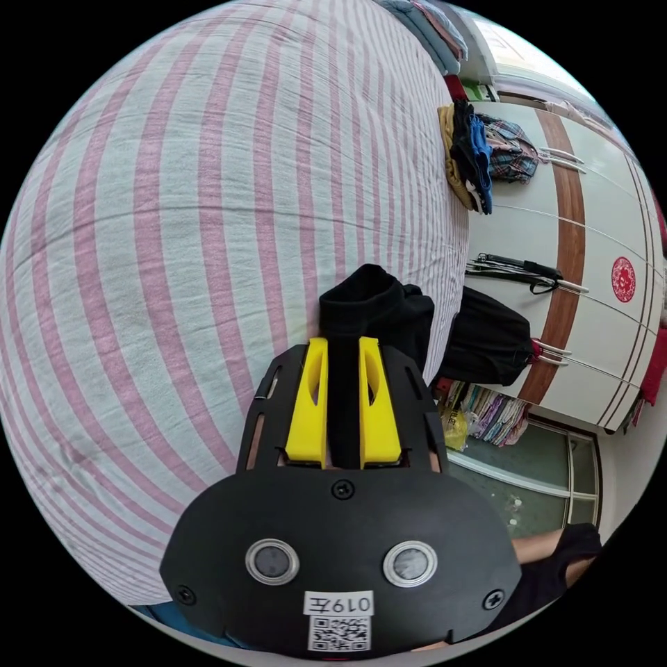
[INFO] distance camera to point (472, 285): 129.0 cm
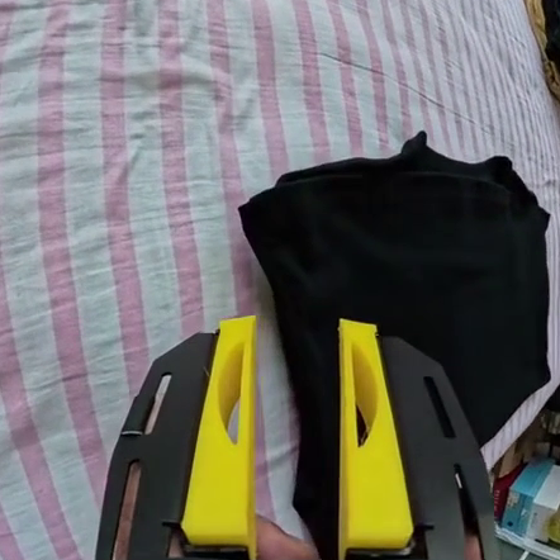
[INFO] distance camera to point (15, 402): 16.2 cm
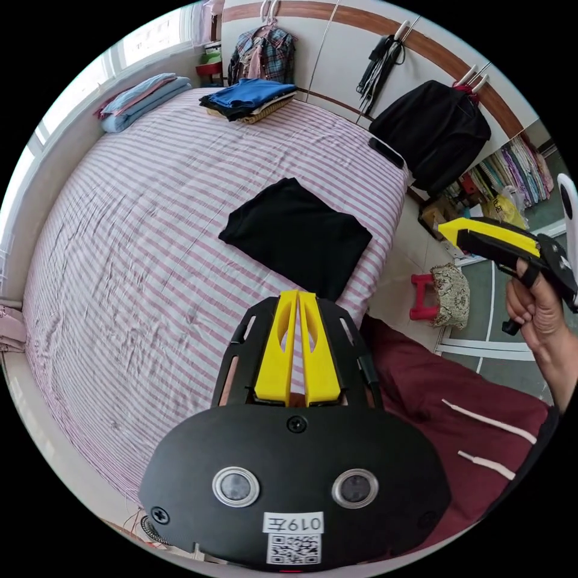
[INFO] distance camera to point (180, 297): 42.6 cm
